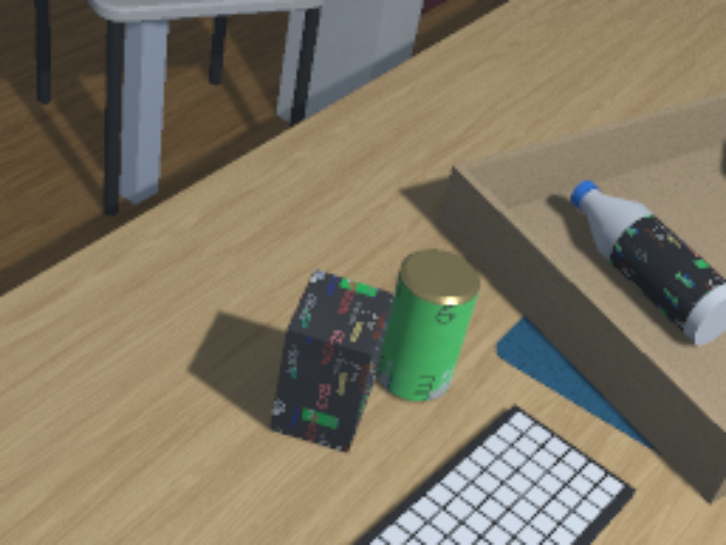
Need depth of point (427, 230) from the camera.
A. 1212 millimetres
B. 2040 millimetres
A.
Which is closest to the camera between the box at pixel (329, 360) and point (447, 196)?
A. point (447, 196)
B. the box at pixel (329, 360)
B.
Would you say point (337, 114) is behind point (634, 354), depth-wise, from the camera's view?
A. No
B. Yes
B.
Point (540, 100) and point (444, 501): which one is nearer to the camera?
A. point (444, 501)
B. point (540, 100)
A.
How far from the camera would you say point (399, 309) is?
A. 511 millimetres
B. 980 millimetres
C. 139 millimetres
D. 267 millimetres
B.
